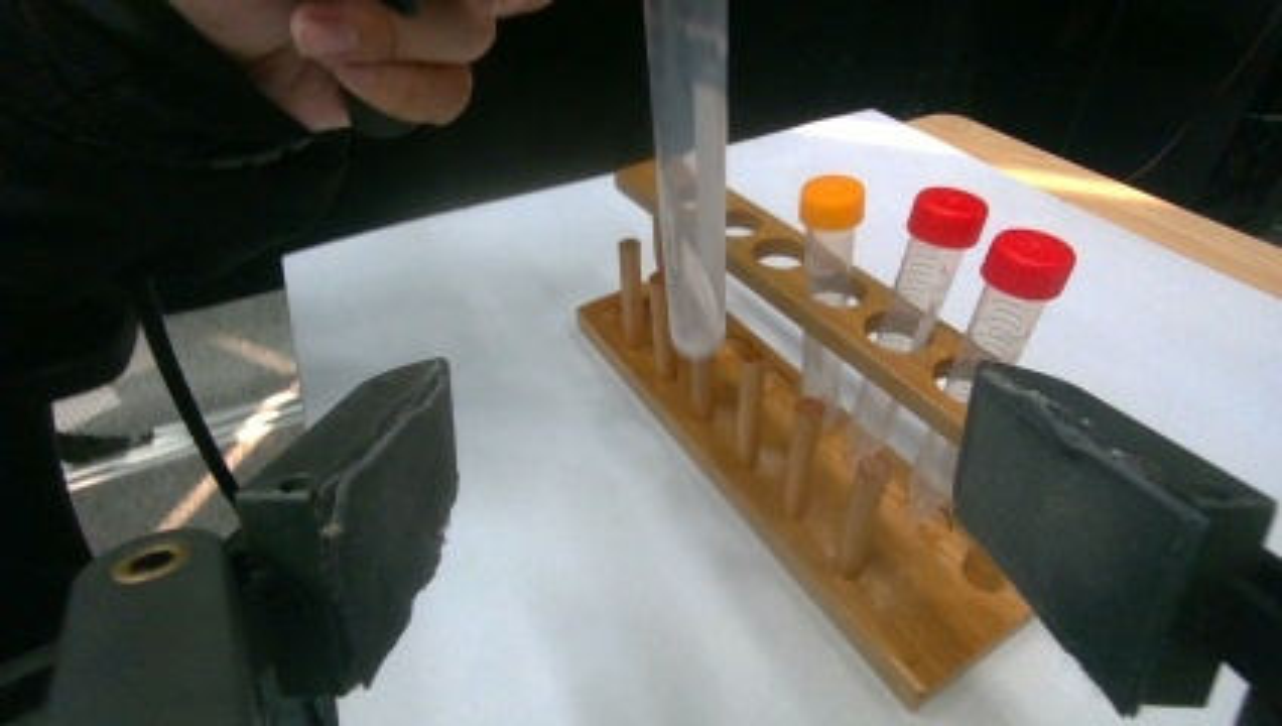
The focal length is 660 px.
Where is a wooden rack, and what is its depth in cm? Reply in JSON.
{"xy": [911, 591], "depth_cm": 22.7}
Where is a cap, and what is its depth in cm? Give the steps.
Position in the image: (1029, 261)
Edges: (992, 245), (1065, 281)
Size in pixels = √((1065 - 992)² + (281 - 245)²) = 81 px
Actual size ≈ 2.0 cm
Depth = focal length × actual size / size in pixels = 660 × 2.0 / 81 = 16.3 cm
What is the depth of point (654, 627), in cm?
23.7
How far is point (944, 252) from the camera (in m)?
0.195
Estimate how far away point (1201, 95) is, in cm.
117.6
